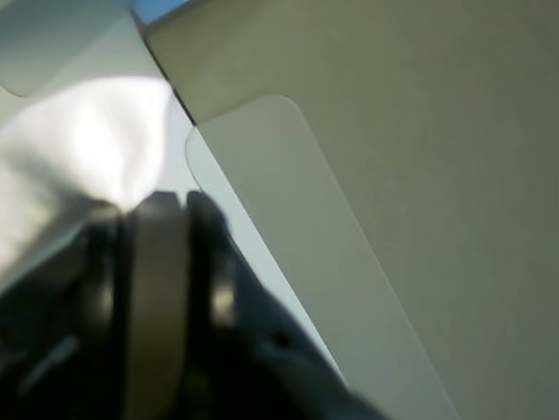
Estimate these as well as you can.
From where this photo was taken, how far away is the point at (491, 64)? 24.5 inches
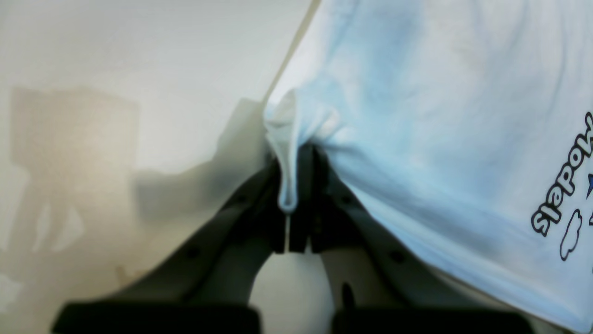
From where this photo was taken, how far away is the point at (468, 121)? 5.6 inches
